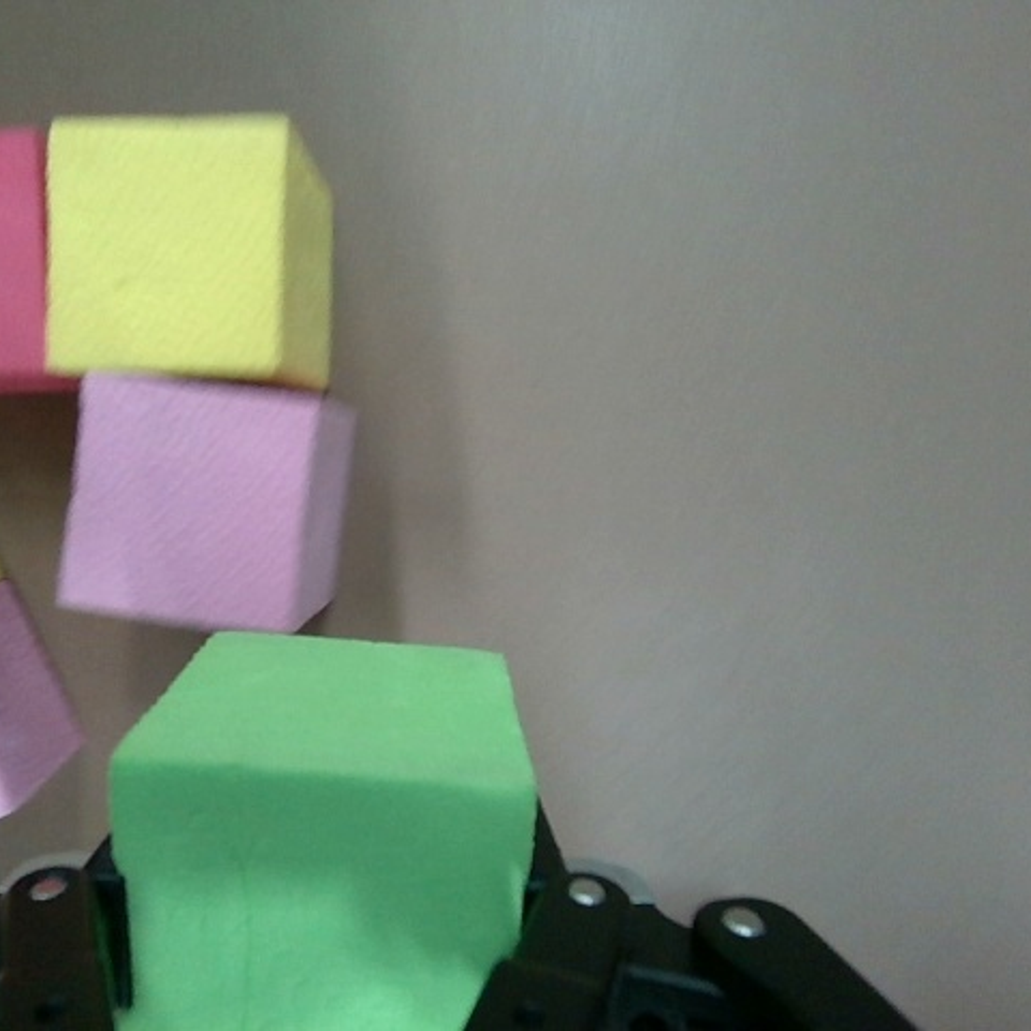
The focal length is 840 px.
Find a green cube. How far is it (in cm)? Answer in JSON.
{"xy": [325, 828], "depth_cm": 11.5}
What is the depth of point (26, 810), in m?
0.28
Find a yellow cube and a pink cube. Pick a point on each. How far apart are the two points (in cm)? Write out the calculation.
Yellow cube: at (185, 241), depth ≈ 19.8 cm
Pink cube: at (207, 499), depth ≈ 20.7 cm
Gap in the image plane ≈ 6.1 cm
Depth gap = 20.7 − 19.8 = 0.9 cm
Distance = √(gap in the image plane² + depth gap²) = √(6.1² + 0.9²) = 6.2 cm
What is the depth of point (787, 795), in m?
0.26
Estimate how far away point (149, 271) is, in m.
0.20
